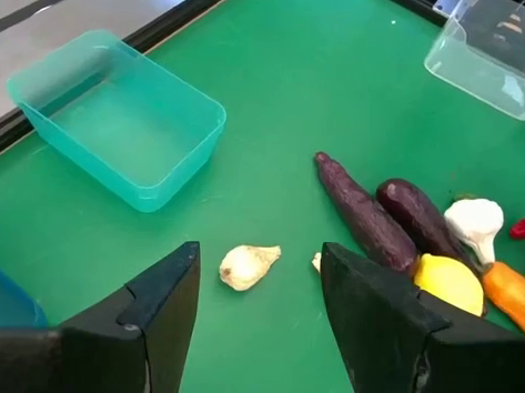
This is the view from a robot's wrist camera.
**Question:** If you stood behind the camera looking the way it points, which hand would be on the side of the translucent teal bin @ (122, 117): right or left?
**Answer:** left

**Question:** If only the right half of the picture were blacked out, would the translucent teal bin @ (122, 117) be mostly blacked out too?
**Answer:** no

